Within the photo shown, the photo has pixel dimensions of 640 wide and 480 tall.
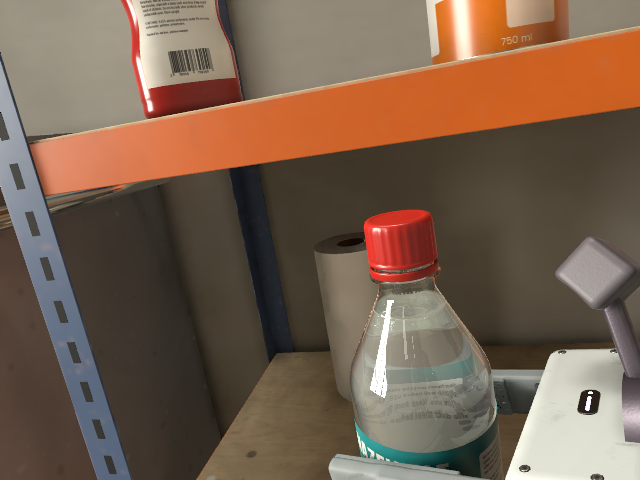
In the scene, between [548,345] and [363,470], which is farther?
[548,345]

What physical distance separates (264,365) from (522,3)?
74.5 cm

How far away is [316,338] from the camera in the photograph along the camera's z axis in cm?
85.6

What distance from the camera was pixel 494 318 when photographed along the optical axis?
768 mm

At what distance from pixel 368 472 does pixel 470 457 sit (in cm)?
5.0

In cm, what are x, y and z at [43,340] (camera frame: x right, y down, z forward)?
(-34.4, 12.5, 57.9)

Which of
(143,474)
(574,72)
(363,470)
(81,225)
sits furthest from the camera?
(143,474)

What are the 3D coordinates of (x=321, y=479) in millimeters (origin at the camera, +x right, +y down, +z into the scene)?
(2, 282, 547)

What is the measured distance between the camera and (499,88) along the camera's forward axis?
0.879ft

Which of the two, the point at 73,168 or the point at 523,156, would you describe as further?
the point at 523,156

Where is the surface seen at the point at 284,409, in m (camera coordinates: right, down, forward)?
(-0.053, 0.254, 0.695)

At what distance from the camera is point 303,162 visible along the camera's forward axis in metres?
0.770

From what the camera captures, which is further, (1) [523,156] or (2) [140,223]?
(2) [140,223]

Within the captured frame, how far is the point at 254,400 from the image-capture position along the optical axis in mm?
732

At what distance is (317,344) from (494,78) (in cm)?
66.6

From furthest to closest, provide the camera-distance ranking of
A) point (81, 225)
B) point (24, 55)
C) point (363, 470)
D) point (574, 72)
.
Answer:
point (24, 55)
point (81, 225)
point (574, 72)
point (363, 470)

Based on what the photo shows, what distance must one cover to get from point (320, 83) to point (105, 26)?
1.263 feet

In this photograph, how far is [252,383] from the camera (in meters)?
0.917

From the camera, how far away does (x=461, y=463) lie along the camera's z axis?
222 mm

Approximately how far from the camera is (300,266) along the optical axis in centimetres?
82.3

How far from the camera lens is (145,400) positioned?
75.3 centimetres

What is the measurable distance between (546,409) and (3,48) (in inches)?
40.02

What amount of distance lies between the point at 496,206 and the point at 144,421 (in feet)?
2.141
